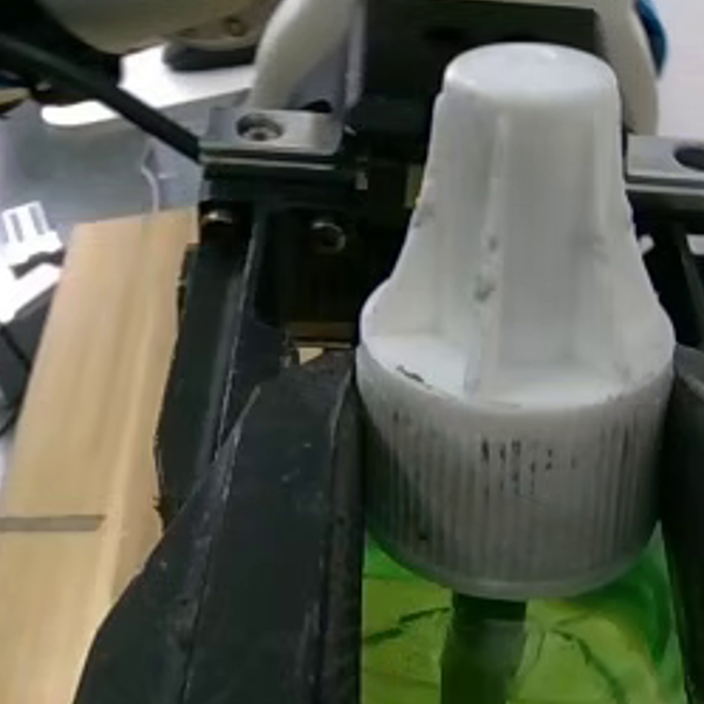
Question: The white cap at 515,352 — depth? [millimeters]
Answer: About 86 mm

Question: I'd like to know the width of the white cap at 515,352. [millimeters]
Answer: About 25 mm

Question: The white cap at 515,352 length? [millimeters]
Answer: About 46 mm

